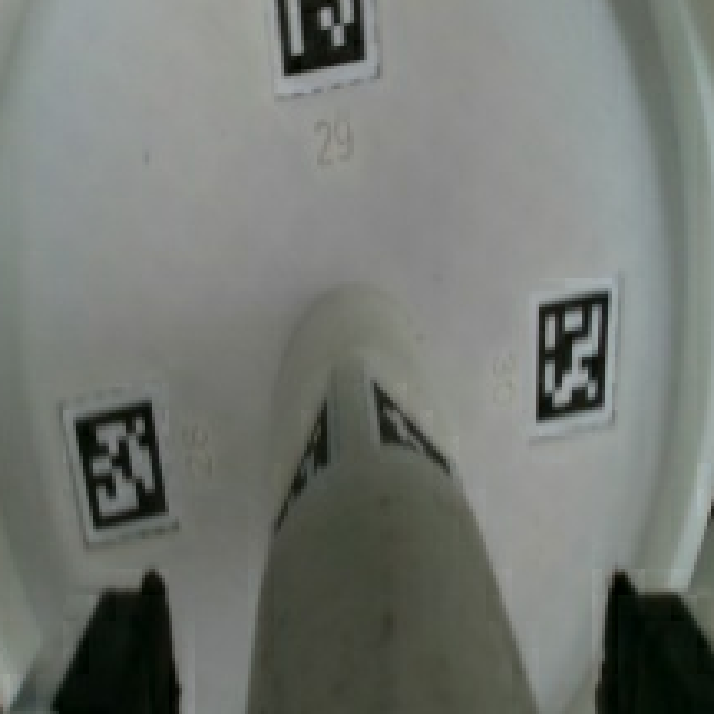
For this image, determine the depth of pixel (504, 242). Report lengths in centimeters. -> 14cm from the camera.
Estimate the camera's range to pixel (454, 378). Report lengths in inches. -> It's about 6in away.
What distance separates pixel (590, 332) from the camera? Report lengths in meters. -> 0.15m from the camera.
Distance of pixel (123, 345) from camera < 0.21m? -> yes
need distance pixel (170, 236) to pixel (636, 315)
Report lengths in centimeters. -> 13cm
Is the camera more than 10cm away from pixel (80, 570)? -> yes
